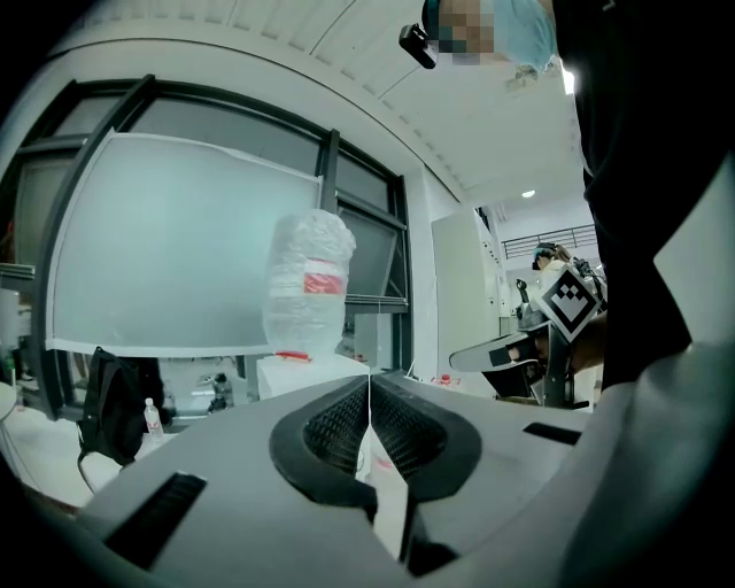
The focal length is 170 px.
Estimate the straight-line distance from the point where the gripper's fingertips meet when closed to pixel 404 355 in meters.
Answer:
1.73

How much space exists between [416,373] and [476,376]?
56.6 cm

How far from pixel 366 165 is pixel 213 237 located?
1.63 metres

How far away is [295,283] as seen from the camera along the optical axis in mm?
478

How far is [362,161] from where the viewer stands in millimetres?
1580

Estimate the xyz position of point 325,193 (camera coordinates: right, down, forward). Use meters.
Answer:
(-0.323, -0.757, 1.197)

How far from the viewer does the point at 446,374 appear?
131.2 centimetres

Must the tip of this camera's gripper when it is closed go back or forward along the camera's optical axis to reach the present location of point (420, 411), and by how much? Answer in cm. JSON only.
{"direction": "back", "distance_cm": 4.3}

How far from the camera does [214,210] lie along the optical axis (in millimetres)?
780

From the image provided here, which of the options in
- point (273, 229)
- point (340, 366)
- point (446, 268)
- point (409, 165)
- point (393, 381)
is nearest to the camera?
point (393, 381)

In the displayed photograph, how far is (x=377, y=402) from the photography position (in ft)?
0.32

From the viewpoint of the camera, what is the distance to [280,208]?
1.06 metres

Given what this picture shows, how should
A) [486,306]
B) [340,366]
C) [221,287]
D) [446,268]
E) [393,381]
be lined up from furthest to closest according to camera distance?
[446,268]
[486,306]
[221,287]
[340,366]
[393,381]

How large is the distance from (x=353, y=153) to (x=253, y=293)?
1.63 m

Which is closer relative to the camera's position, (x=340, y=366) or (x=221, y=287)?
(x=340, y=366)

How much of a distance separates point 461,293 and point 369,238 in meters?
0.96

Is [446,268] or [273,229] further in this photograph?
[446,268]

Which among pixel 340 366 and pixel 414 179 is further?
pixel 414 179

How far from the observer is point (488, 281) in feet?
4.21

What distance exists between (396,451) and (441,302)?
1.55 metres

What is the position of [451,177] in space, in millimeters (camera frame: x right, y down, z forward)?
(1220, -1675, 2099)

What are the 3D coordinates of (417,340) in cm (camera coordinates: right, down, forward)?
(48.1, 46.9, 161.2)

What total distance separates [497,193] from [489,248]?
1359 mm

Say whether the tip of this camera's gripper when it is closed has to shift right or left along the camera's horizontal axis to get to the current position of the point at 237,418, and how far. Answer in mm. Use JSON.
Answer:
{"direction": "left", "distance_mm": 65}

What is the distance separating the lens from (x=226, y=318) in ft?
2.75

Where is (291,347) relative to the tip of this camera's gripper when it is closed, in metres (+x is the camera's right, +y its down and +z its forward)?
(-0.240, 0.113, 0.376)

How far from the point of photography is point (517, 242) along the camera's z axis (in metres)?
3.39
